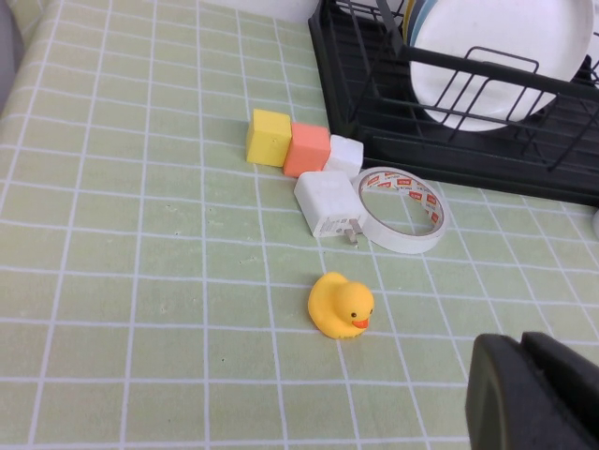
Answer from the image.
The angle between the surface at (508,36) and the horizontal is 74°.
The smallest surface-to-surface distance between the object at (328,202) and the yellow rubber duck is 2.1 in.
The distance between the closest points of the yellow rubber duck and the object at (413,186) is 2.9 in.
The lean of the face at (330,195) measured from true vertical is 89°.
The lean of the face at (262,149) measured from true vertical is 3°.
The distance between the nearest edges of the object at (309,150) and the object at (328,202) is 0.5 in.
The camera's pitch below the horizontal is 44°.
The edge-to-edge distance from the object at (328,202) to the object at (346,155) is 0.6 in.
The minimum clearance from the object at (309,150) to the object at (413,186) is 1.2 in.
